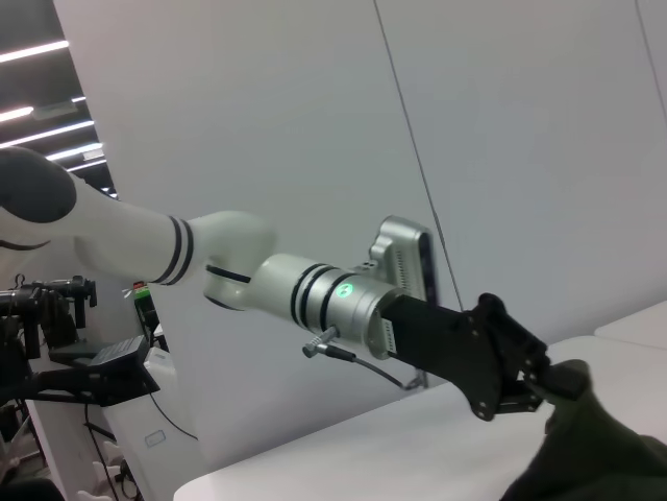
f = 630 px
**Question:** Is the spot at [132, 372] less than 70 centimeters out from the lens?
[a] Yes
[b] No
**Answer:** b

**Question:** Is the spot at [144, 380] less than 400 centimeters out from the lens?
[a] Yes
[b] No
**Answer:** a

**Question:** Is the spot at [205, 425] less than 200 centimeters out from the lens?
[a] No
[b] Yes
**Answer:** b

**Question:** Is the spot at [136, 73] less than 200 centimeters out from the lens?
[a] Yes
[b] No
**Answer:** a

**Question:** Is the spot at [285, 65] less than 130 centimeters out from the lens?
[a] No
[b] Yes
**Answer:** b

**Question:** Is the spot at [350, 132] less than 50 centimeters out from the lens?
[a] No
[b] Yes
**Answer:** a

